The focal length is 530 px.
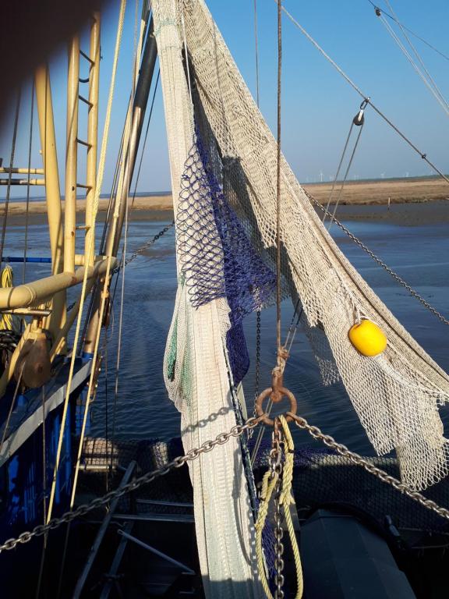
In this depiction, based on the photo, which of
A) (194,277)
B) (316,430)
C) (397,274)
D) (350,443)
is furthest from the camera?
(397,274)

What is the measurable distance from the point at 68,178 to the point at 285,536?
2.93 meters

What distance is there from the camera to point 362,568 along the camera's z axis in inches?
141

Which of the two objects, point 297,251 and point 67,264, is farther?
point 67,264

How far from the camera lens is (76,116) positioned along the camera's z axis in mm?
3986

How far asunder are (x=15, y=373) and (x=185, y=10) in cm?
263

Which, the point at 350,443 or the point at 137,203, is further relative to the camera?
the point at 137,203

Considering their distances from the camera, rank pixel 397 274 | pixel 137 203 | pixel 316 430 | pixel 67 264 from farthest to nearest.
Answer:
pixel 137 203 > pixel 397 274 > pixel 67 264 > pixel 316 430

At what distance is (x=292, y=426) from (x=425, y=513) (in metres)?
2.90

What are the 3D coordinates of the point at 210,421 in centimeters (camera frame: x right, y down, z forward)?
(-7, 62, 268)

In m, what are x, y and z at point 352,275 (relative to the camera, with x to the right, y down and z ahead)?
(0.75, -0.14, 3.10)

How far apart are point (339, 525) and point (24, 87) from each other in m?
3.91

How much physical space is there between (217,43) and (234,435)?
244 cm

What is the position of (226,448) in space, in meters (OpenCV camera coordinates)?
(0.01, 0.73, 2.63)

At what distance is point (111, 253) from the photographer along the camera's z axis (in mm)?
4609

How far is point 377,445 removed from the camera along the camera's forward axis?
283 cm

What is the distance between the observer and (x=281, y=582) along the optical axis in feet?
6.94

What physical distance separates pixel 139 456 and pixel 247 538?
313 centimetres

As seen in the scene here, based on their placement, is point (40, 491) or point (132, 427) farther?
point (132, 427)

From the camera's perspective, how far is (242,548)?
2496mm

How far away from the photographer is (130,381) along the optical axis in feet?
31.1

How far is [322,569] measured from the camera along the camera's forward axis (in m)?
3.68

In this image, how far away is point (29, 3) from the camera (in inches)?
37.4
